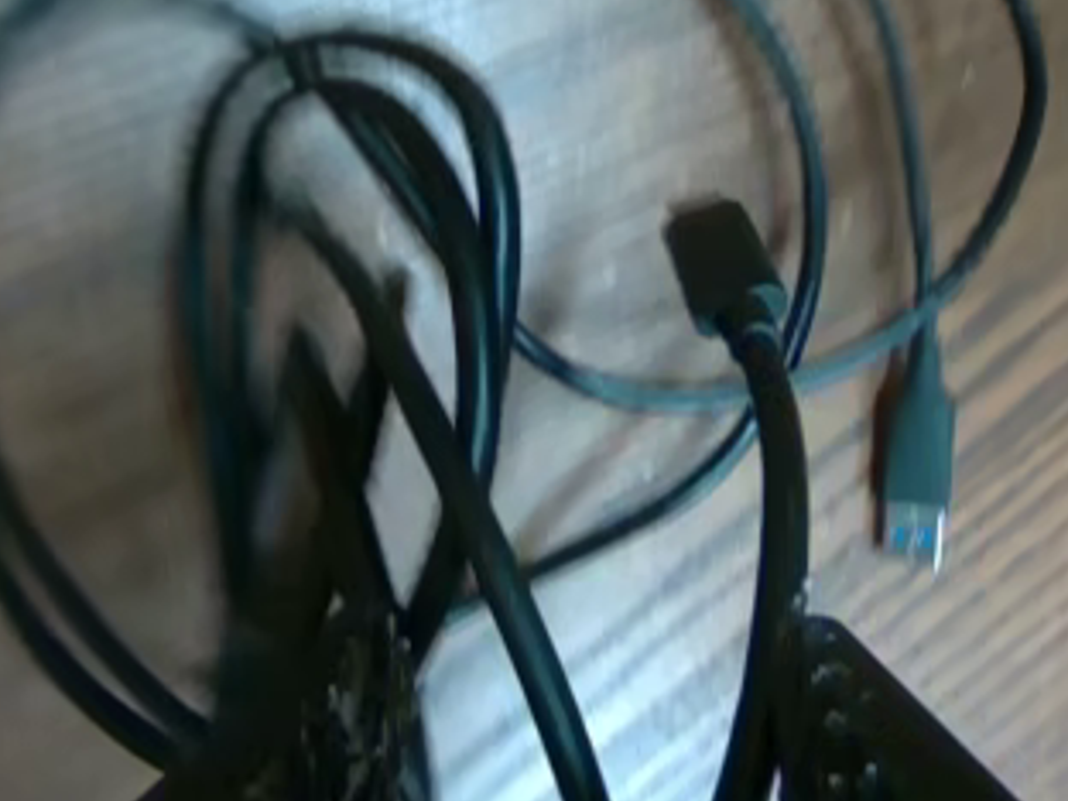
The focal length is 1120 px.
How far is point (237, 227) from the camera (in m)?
0.205
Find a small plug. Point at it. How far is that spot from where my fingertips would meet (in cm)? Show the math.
Where the fingertips would meet: at (595, 662), depth: about 9.5 cm
Small plug: at (919, 419), depth: about 24.1 cm
Ahead = object depth - fingertip depth = 24.1 - 9.5 = 14.6 cm
Right of the fingertips: about 6.9 cm
Down from the fingertips: about -0.1 cm
Straight-line distance = sqrt(ahead^2 + right^2 + down^2) = sqrt(14.6^2 + 6.9^2 + (-0.1)^2) = 16.1 cm
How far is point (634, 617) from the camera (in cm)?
23.0
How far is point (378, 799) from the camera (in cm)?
8.4
